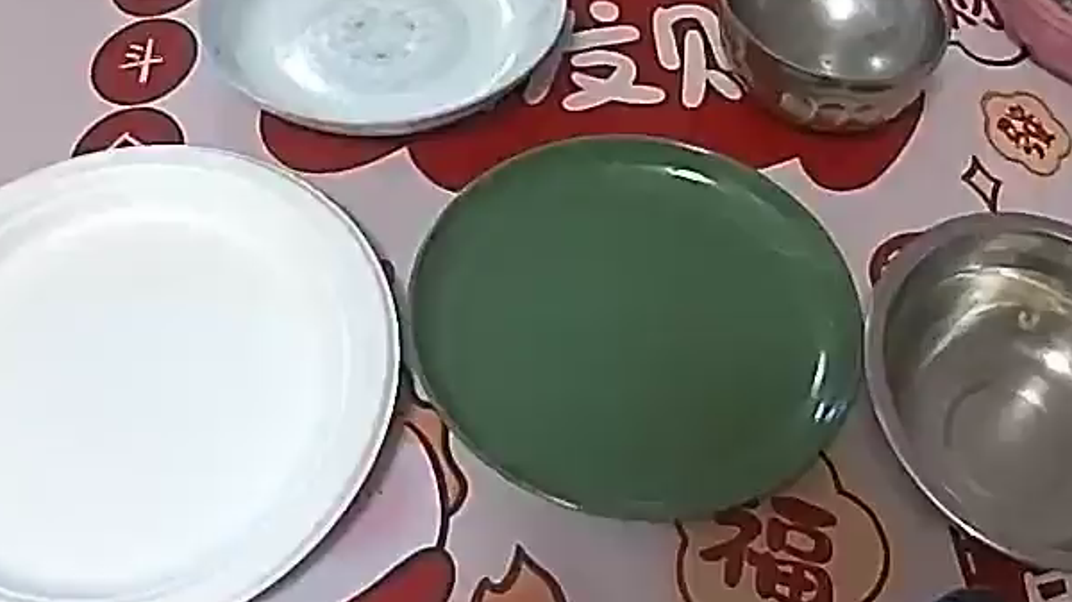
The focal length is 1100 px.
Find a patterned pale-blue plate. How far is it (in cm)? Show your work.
Pixel: (386, 9)
Edge pixels: (201, 14), (569, 14)
Span in the image = 569 − 201 = 368 px
Real span ≈ 18.1 cm
Distance from the camera = focal length × real span ÷ span in the image = 1100 × 18.1 ÷ 368 = 54.1 cm
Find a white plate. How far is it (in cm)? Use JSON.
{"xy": [122, 376], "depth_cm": 42.7}
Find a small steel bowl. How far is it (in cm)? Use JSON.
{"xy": [833, 22], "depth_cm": 49.3}
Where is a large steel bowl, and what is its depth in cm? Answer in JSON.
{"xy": [1047, 388], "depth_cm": 40.0}
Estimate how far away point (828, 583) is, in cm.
36.6
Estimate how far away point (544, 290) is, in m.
0.437
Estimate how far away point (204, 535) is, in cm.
38.3
